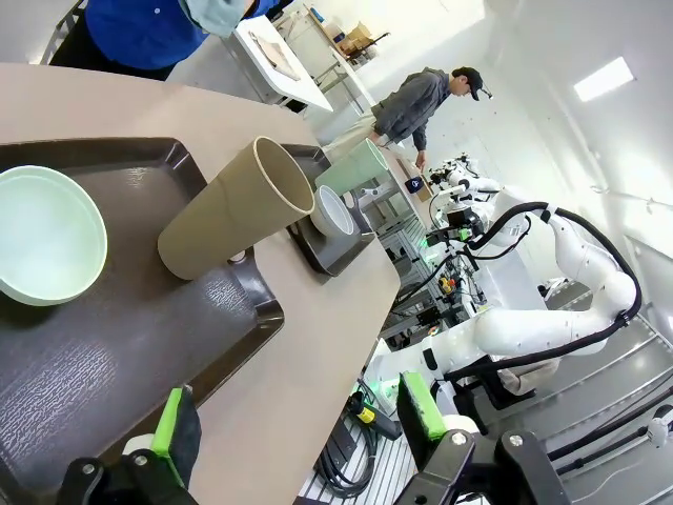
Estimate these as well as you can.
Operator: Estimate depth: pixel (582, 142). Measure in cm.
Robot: Approx. 338.1 cm
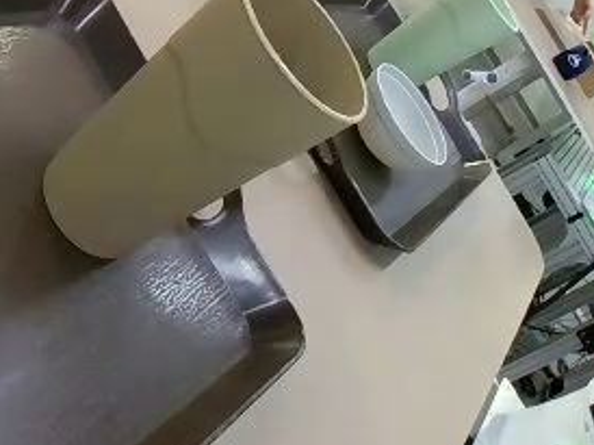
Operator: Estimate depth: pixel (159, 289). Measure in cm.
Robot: Approx. 44.1 cm
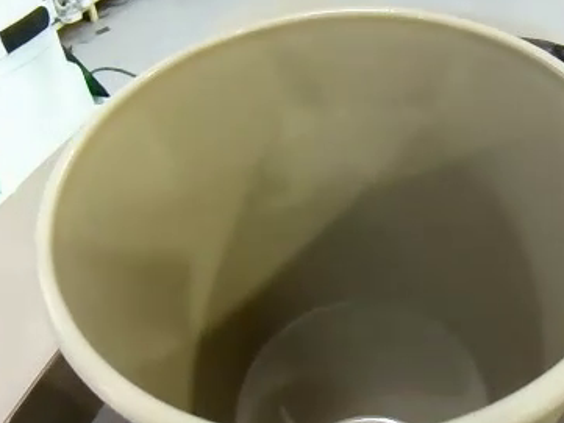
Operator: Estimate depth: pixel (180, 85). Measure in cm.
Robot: Approx. 10.4 cm
